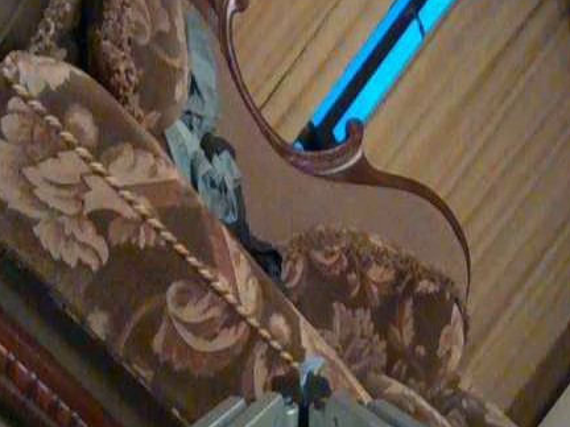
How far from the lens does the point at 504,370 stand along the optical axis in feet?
9.506

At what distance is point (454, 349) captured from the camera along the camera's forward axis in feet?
5.330

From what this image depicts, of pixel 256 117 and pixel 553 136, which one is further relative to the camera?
pixel 553 136

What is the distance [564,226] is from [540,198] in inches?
9.80

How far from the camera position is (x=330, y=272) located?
1384 mm

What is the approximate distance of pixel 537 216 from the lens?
2.696 m

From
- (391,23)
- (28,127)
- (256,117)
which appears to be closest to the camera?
(28,127)

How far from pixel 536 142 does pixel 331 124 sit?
127.2cm

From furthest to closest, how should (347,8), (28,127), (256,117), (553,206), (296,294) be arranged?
(553,206) → (347,8) → (256,117) → (296,294) → (28,127)

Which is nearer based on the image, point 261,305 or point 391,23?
point 261,305

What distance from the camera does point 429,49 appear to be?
7.735 feet

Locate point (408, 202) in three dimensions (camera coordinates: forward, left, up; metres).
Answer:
(1.877, -0.532, 0.035)

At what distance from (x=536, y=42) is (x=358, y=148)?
56.10 inches

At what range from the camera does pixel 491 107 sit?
249.7 cm

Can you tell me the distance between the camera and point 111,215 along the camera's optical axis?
1.984 ft

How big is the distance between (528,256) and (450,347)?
1.459 meters

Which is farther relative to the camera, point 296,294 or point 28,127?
point 296,294

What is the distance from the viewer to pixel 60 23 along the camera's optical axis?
26.63 inches

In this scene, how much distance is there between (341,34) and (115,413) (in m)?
1.821

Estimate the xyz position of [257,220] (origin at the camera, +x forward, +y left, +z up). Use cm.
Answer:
(151.6, 9.8, -2.1)

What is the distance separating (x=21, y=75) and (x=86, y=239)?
7.27 inches

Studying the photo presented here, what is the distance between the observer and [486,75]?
2461 mm

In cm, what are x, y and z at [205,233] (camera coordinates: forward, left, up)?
(68.0, 12.8, -2.5)
